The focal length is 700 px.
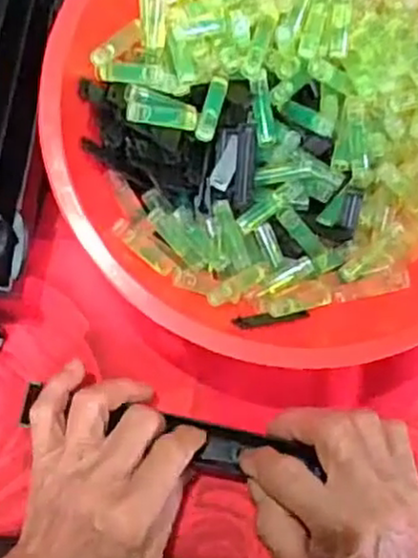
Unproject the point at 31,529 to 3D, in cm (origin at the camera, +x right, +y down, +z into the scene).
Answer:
(-8.7, 12.3, 33.0)

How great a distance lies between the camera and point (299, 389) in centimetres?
39.3

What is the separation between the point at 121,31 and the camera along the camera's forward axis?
1.258ft

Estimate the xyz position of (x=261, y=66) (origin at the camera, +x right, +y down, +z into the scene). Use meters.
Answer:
(0.028, -0.113, 0.387)

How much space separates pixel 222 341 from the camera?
0.343 meters

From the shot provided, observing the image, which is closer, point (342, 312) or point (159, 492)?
point (159, 492)

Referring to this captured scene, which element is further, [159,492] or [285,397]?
[285,397]

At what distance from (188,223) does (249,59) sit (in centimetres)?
9.2

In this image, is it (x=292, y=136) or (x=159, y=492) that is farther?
(x=292, y=136)

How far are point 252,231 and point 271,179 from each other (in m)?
0.031

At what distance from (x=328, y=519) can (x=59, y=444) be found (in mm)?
135

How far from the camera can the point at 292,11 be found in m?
0.383

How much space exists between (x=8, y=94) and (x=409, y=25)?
21.2 cm

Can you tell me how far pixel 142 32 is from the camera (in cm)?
38.4

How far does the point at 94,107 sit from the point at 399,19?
168mm

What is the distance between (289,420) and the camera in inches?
14.02

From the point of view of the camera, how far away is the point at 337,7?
1.261 ft

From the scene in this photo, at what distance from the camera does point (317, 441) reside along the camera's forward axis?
0.342 metres

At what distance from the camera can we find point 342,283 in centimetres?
38.9

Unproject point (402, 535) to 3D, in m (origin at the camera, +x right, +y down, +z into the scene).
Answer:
(0.092, 0.122, 0.324)
